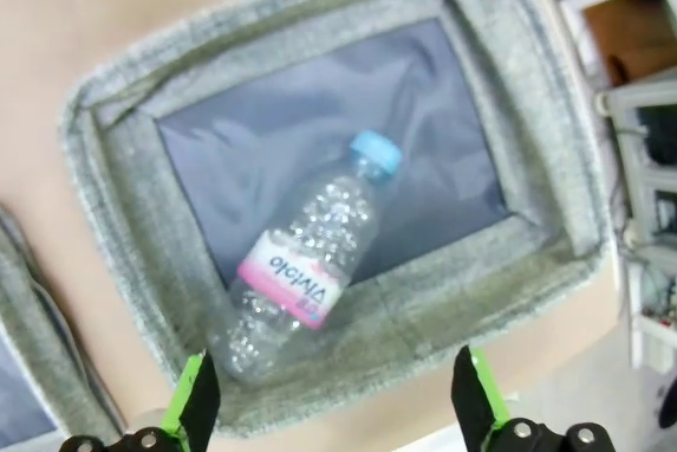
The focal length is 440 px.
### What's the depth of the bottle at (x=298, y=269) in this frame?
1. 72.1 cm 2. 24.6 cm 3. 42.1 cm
2

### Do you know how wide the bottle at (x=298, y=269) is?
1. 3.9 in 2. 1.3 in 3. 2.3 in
3

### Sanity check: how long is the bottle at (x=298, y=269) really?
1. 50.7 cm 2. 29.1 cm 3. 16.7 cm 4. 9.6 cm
3

